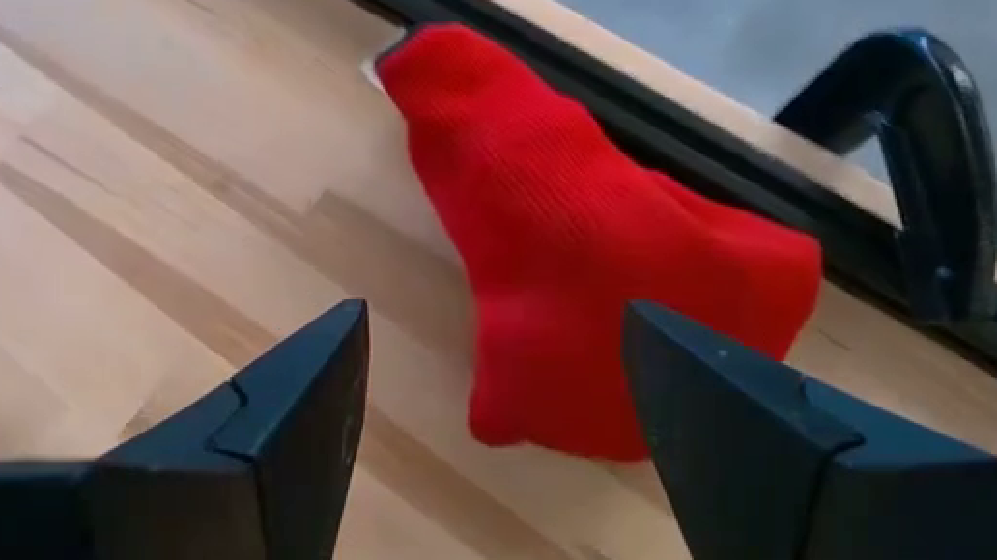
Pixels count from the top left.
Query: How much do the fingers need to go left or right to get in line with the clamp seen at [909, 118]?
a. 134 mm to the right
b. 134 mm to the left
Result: a.
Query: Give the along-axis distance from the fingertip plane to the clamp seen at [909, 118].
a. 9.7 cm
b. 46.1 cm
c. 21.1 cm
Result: a.
